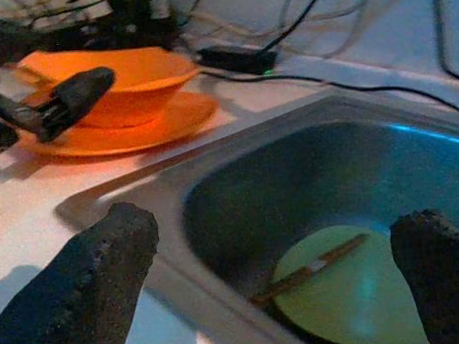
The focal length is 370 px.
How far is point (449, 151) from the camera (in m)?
0.424
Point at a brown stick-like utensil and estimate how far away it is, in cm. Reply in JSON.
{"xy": [300, 276], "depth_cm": 42.2}
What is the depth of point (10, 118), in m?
0.261
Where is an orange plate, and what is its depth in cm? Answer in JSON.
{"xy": [186, 112], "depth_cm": 43.1}
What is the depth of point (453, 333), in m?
0.080
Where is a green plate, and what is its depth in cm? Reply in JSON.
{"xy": [356, 305], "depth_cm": 39.5}
